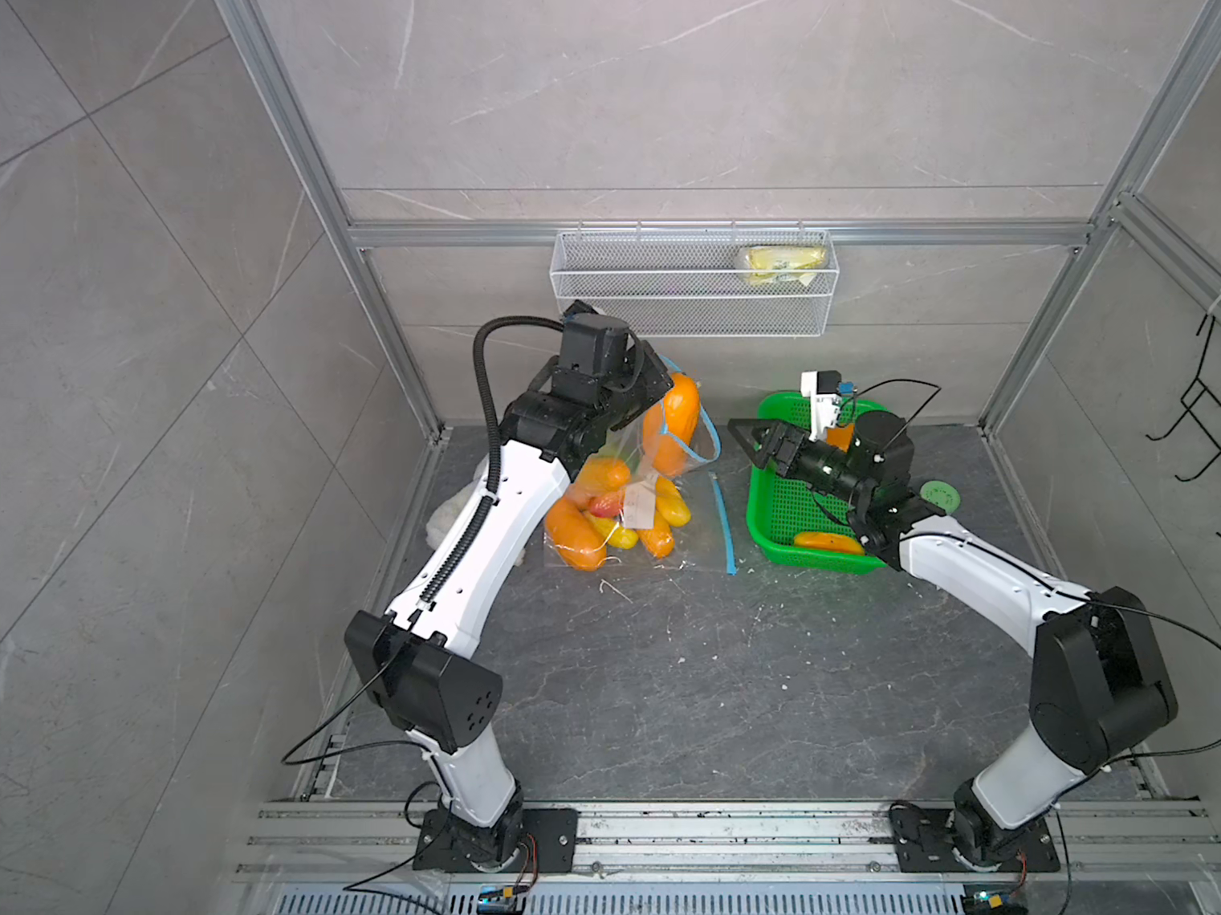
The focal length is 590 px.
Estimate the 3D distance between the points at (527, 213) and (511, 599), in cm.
62.7
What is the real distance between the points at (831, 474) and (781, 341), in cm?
46.1
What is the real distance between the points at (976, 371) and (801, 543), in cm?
53.9
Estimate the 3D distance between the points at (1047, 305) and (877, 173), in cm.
41.5
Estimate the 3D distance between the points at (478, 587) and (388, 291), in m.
0.786
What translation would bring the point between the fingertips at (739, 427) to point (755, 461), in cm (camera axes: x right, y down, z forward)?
1.2, 4.9, -7.7
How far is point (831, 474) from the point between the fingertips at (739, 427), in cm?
14.9
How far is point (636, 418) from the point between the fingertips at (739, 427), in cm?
16.8
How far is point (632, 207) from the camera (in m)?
0.918
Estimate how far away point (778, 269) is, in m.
0.866
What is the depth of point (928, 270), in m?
1.014
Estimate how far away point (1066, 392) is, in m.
1.058
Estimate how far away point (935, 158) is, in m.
0.869
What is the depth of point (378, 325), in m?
1.045
